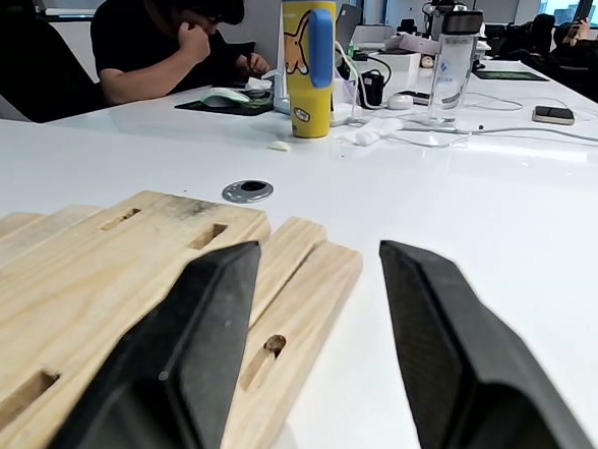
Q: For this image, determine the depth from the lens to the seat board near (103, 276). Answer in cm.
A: About 19.9 cm.
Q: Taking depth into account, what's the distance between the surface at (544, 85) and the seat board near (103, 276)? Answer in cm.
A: About 133.1 cm, straight-line.
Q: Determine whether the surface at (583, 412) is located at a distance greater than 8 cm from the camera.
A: Yes
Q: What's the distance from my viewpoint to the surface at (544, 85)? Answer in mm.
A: The surface at (544, 85) sits about 1011 mm away.
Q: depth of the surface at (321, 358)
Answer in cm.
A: I'd estimate 16.9 cm.
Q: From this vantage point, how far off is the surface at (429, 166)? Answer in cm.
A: I'd say 42.5 cm.
